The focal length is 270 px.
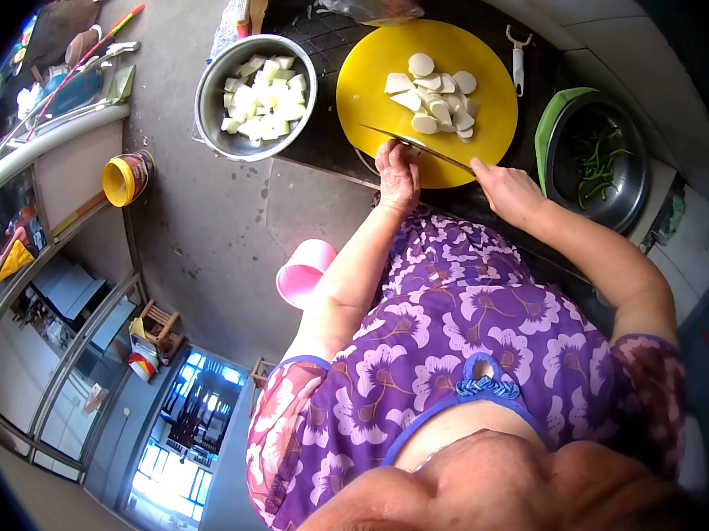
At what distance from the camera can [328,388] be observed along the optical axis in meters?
0.205

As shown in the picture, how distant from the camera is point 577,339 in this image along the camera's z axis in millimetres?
163

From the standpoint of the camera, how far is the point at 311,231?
146.7cm

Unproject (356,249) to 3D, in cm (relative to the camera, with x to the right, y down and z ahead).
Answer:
(0.3, -2.4, 42.6)

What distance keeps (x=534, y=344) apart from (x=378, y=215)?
332 mm

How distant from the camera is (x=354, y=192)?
124.3 centimetres

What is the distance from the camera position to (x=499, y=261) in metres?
0.344

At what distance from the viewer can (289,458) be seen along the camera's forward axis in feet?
0.552

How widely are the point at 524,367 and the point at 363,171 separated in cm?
44.9

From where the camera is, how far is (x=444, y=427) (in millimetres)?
178

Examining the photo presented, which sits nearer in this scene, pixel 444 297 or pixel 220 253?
pixel 444 297

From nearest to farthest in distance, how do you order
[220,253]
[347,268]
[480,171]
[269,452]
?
[269,452], [480,171], [347,268], [220,253]

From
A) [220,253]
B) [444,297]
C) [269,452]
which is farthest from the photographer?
[220,253]

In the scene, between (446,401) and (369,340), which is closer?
(446,401)

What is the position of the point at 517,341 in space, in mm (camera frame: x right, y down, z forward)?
(134, 63, 190)

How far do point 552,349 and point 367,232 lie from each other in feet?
1.081

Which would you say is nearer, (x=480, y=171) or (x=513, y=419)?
(x=513, y=419)

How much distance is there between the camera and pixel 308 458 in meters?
0.171

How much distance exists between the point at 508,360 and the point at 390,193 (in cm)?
34.8

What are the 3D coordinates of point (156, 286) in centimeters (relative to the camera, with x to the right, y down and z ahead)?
(-194.5, 19.3, 215.3)

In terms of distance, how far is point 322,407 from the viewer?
0.647ft

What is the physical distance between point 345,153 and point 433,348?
41.2 centimetres

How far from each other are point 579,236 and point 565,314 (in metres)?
0.146
